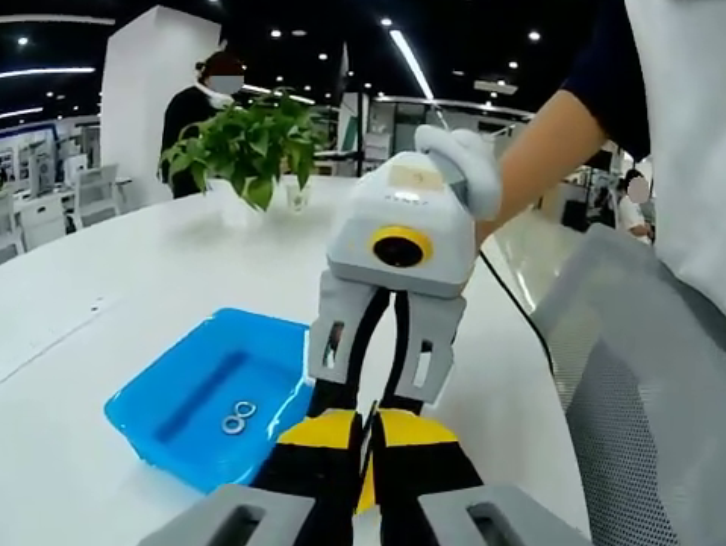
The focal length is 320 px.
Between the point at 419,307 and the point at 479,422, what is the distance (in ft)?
0.47

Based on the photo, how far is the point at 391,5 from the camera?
282.2cm

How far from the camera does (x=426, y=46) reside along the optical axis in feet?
12.74

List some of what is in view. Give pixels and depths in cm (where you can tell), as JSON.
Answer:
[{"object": "potted plant", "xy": [252, 152], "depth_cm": 61.6}, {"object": "grey mesh chair", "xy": [632, 402]}]

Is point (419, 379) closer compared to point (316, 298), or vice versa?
point (419, 379)

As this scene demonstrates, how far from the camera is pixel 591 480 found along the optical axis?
185 millimetres

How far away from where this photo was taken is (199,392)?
0.801ft

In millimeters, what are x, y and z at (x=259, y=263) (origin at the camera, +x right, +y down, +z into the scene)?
(-181, -17, 541)

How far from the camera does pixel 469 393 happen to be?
0.890 ft

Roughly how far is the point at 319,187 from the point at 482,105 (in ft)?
16.18

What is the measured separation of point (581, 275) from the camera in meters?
0.35

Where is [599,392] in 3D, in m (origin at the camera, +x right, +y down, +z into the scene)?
(0.244, 0.125, 0.247)

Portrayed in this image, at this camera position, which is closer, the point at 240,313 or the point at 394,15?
the point at 240,313

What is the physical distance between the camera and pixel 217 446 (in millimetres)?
197

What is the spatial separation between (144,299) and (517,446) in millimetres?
490

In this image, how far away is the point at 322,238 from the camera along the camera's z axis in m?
0.68

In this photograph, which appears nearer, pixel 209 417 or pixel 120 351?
pixel 209 417
